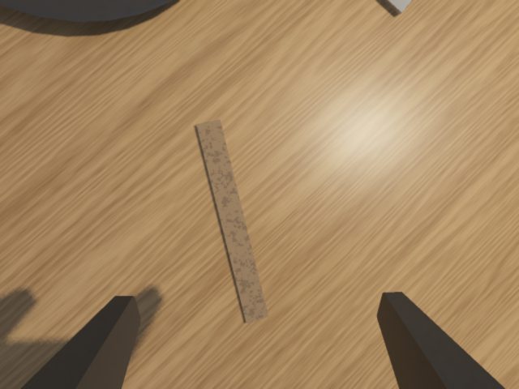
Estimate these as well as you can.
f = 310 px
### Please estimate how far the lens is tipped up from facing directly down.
10°

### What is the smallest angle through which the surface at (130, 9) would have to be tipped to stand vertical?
75°

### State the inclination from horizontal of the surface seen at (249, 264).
0°

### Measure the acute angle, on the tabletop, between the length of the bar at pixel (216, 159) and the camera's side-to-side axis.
76°

